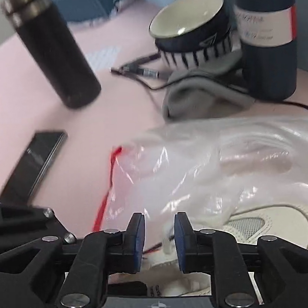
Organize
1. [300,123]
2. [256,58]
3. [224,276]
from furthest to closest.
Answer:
1. [256,58]
2. [300,123]
3. [224,276]

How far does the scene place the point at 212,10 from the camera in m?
0.327

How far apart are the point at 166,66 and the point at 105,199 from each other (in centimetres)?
21.5

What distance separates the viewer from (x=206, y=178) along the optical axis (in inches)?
10.13

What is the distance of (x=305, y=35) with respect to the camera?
285mm

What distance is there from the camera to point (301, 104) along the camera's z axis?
11.56 inches

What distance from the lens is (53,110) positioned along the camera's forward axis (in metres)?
0.460

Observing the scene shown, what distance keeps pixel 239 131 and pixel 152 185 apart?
97 mm

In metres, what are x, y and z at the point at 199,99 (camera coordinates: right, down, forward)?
(0.049, -0.059, 0.296)

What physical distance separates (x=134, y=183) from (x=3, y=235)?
135 mm

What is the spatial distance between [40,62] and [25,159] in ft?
0.475

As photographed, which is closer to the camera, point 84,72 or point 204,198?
point 204,198

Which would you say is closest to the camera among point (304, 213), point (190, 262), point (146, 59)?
point (190, 262)

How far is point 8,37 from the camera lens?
1.730 meters

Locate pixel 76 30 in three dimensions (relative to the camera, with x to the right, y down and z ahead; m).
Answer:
(-0.212, -0.337, 0.691)

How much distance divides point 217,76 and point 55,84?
0.794 feet

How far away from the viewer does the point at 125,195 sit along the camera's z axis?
0.265 meters

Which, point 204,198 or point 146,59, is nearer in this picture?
point 204,198

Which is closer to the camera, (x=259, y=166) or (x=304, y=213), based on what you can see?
(x=304, y=213)

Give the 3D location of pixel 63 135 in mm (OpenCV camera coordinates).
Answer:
(-130, -28, 391)

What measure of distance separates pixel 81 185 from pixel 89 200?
1.04 inches

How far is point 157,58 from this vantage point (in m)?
0.448

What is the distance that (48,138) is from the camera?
397 mm
